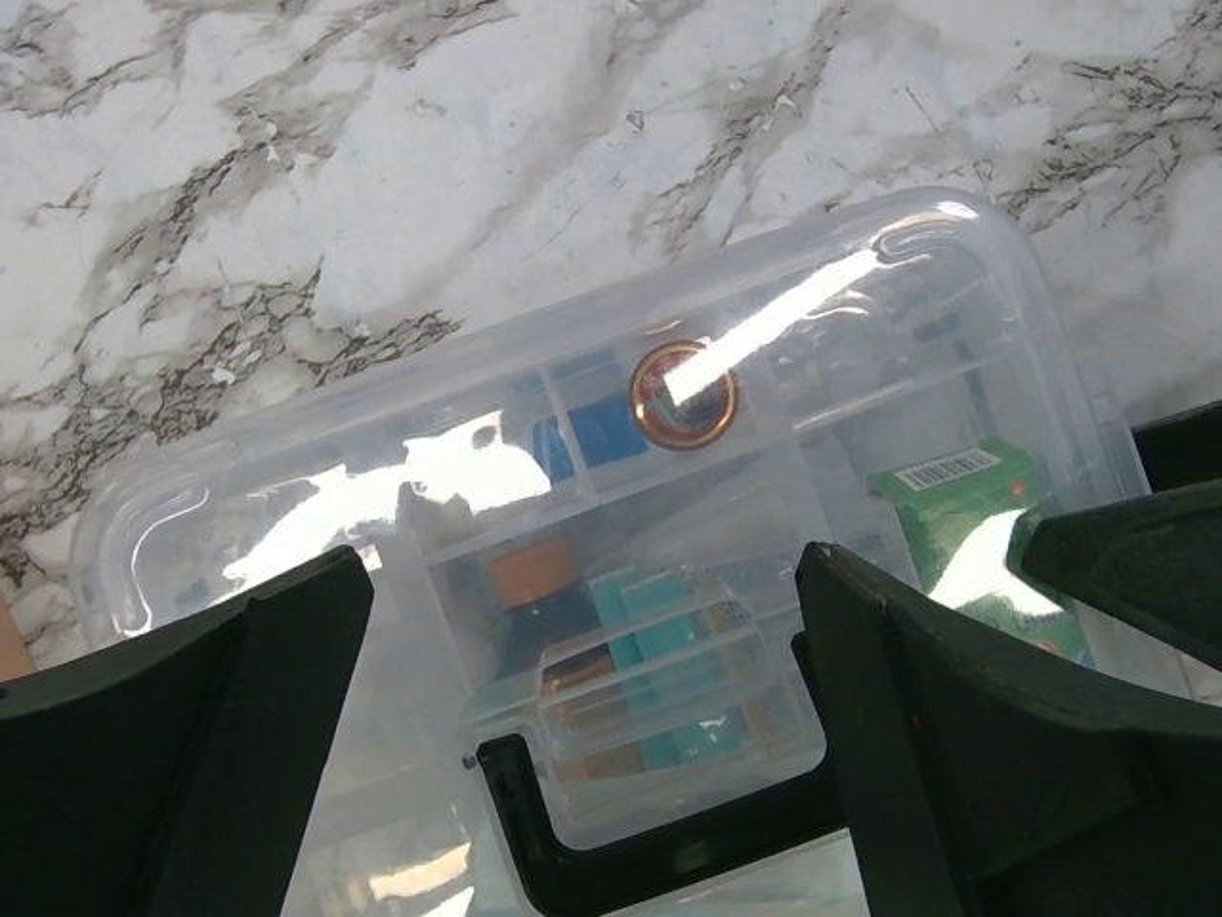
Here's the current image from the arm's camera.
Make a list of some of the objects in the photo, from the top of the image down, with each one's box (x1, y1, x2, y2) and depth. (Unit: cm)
- clear plastic storage box: [73, 189, 1184, 917]; 15.7 cm
- blue object: [533, 392, 649, 483]; 15.7 cm
- blue object: [621, 573, 743, 762]; 15.6 cm

